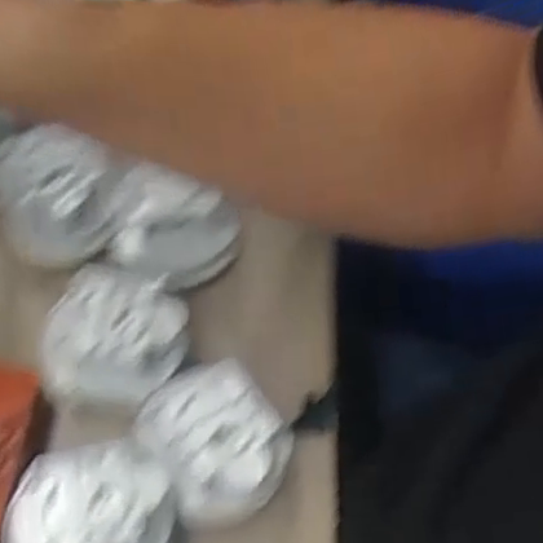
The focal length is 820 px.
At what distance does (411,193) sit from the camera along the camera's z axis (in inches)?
14.54

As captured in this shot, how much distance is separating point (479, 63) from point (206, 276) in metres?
0.168

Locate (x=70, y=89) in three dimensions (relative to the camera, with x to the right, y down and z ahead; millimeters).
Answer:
(-77, -68, 322)

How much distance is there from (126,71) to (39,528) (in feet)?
0.599

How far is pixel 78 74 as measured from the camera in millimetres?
316

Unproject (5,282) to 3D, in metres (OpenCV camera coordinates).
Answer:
(-0.146, 0.006, 0.447)

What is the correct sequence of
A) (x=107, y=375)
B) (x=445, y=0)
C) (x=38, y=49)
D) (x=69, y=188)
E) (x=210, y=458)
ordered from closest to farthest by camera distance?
(x=38, y=49) → (x=210, y=458) → (x=107, y=375) → (x=69, y=188) → (x=445, y=0)

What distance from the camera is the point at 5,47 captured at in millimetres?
303

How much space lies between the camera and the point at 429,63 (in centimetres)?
34.8

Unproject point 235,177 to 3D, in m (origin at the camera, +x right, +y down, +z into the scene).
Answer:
(-0.016, -0.039, 0.361)

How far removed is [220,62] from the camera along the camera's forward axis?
32.0 cm

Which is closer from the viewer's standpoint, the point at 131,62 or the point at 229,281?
the point at 131,62

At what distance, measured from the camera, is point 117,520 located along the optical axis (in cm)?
32.3

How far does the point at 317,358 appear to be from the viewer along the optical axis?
1.470ft

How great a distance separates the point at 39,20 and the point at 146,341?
143 mm

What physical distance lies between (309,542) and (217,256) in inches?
6.06

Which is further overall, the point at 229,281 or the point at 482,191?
the point at 229,281

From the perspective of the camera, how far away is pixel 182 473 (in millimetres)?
340

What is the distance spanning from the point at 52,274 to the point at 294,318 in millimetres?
133

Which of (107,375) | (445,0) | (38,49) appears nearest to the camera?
(38,49)

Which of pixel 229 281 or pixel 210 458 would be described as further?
pixel 229 281

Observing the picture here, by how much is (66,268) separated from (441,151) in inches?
8.03

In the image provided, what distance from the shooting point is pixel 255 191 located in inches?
14.46
